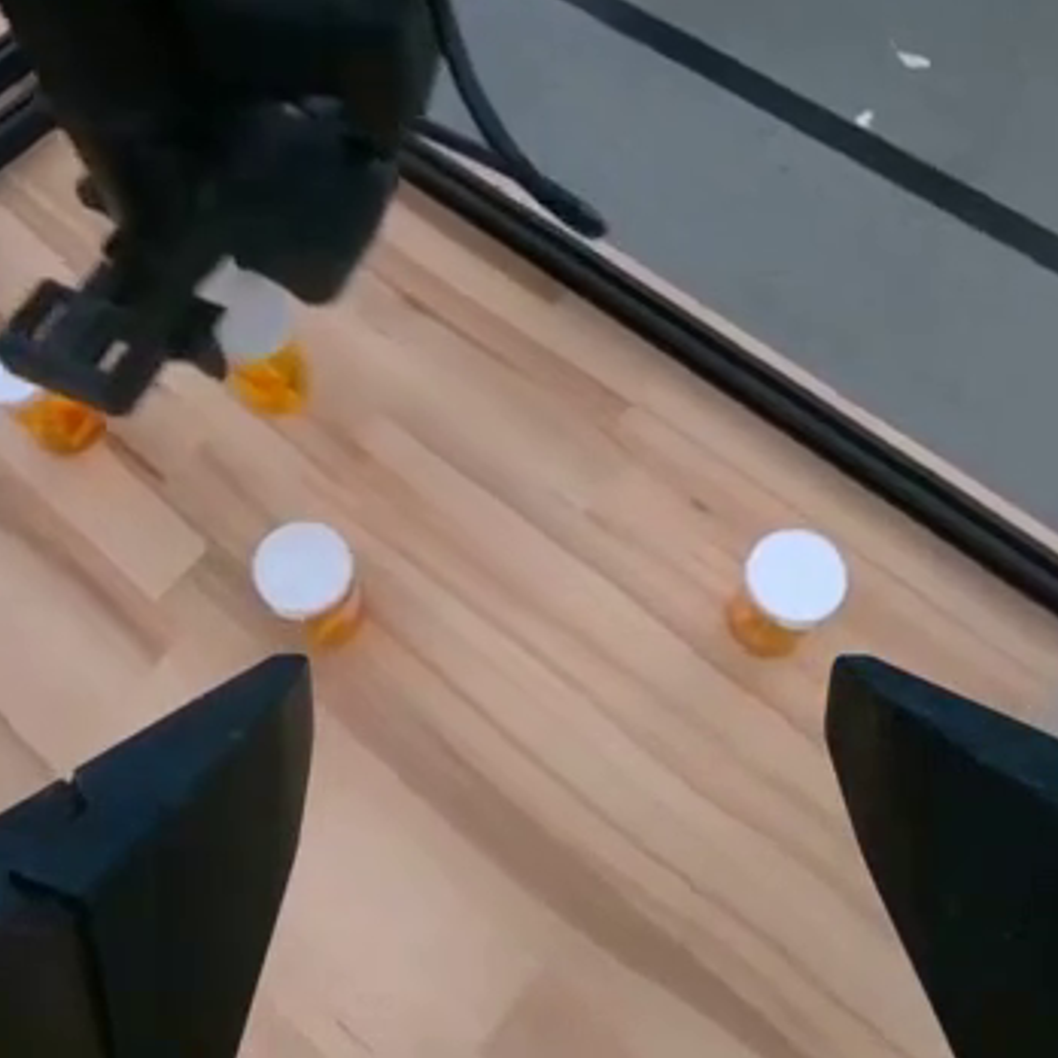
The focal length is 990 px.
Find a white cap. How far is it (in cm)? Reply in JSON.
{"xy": [302, 557], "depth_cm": 45.9}
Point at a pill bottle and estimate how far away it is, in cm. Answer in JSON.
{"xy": [74, 436], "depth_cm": 55.4}
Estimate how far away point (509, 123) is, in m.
1.766
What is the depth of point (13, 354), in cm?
34.2
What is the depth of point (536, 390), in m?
0.565
